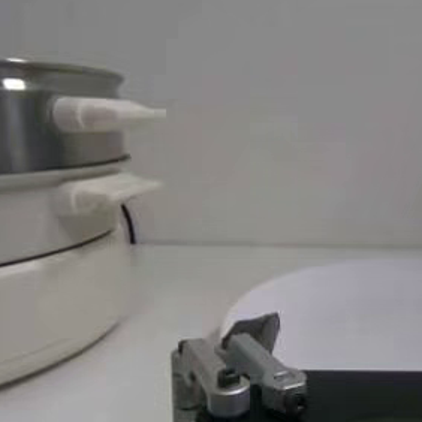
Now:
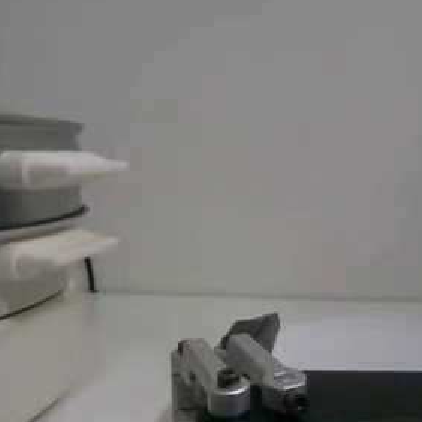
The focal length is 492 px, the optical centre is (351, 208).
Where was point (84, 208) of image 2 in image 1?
[127, 156]
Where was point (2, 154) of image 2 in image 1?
[58, 99]
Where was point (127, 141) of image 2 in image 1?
[159, 98]
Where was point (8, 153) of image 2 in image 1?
[63, 98]
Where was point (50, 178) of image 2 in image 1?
[102, 122]
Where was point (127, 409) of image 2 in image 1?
[175, 335]
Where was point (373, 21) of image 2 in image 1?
out of view
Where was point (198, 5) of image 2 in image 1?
out of view
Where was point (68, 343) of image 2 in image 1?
[119, 277]
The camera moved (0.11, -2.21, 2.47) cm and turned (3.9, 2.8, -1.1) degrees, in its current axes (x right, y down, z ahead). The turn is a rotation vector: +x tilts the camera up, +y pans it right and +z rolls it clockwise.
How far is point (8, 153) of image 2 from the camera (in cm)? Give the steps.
Match in image 1: (63, 98)
Lens distortion: small
Corrected for the turn = (63, 98) rotated by (-3.9, -2.8, 1.1) degrees = (36, 124)
Shift in y = 124 - 153 = -29 px
Pixels from centre = 124 - 208 = -84 px
Depth = (focal length * move down - pixels from centre * move ahead) / shift = (492 * (-2.21) - (-84) * 2.47) / (-29) = (-1087.32 - (-207.48)) / (-29) = -879.84 / (-29) = 30.3 cm
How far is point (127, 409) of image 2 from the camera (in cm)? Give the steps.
Match in image 1: (175, 335)
Lens distortion: small
Corrected for the turn = (175, 335) rotated by (-3.9, -2.8, 1.1) degrees = (141, 370)
Shift in y = 370 - 409 = -39 px
Pixels from centre = 370 - 208 = 162 px
Depth = (focal length * move down - pixels from centre * move ahead) / shift = (492 * (-2.21) - 162 * 2.47) / (-39) = (-1087.32 - 400.14) / (-39) = -1487.46 / (-39) = 38.1 cm
